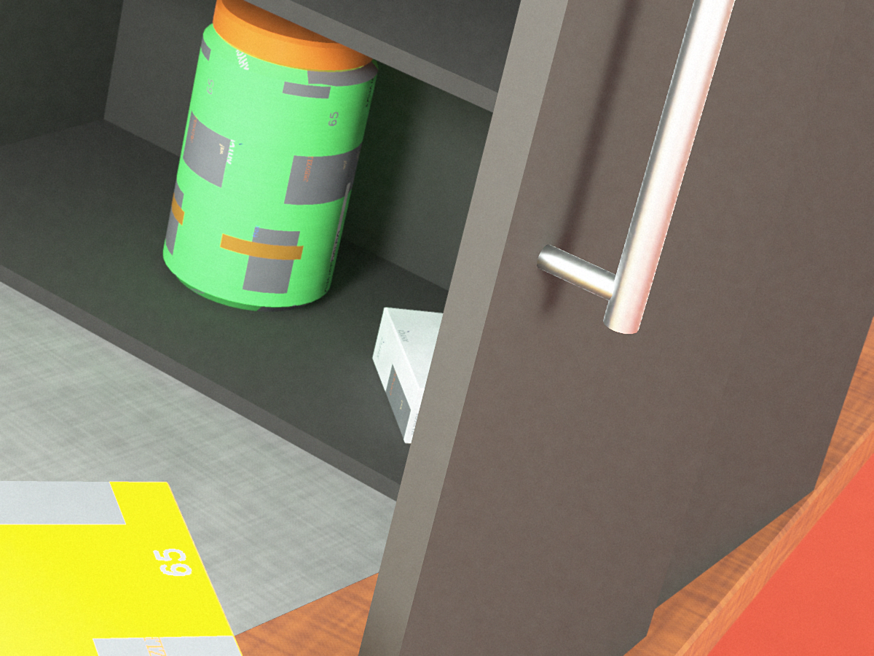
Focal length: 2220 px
(1) is the camera less than 700 mm away from the jar located at 266,160
Solution: no
(2) closer to camera: the spot at 68,33 or the spot at 412,603?
Solution: the spot at 412,603
(3) So how far is the jar located at 266,160 from the spot at 261,144, in millimetres?
Solution: 9 mm
(4) How far is the spot at 701,141 from me, looking through this camera, in millimetres?
Solution: 746 mm
(5) Does the spot at 738,513 fall at a range of less than 600 mm from the camera?
Solution: no
(6) depth from camera for the spot at 496,55
I need it in millimetres.
Solution: 954 mm
(7) Depth of the spot at 69,579 from the viewer, in millimetres?
Solution: 573 mm
